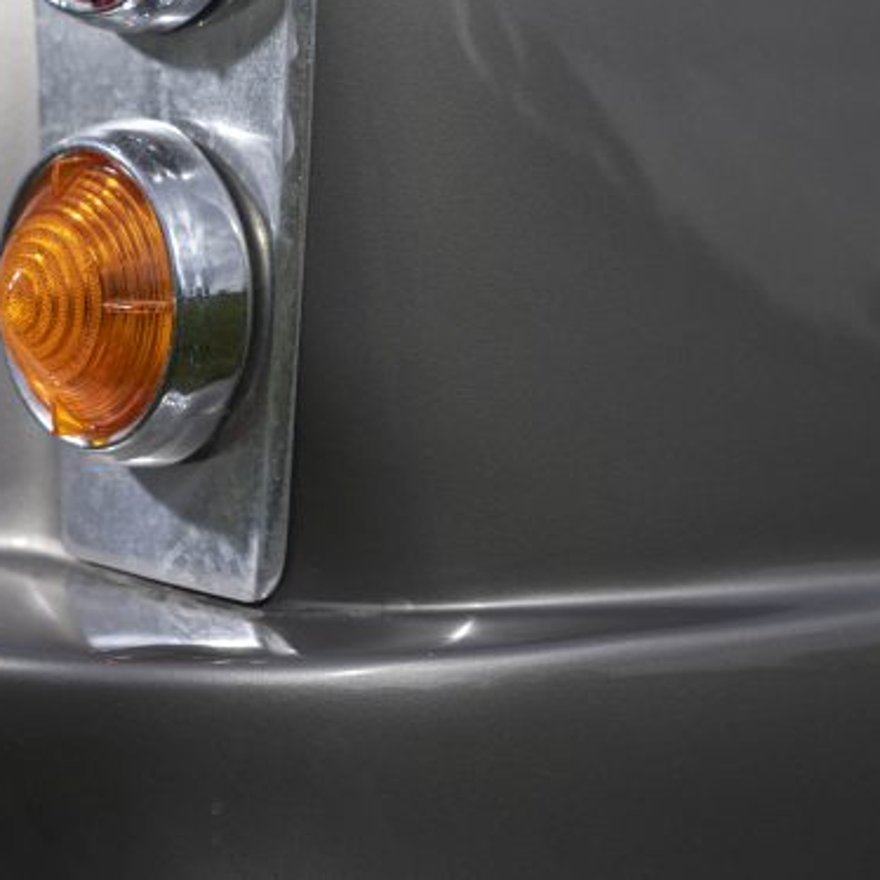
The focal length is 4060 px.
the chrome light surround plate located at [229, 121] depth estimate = 111.5 cm
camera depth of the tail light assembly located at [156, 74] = 113.4 cm
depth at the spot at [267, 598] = 111.0 cm
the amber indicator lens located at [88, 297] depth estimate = 111.1 cm
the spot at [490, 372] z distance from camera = 109.0 cm
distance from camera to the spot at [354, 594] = 110.3 cm
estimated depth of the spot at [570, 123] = 108.5 cm
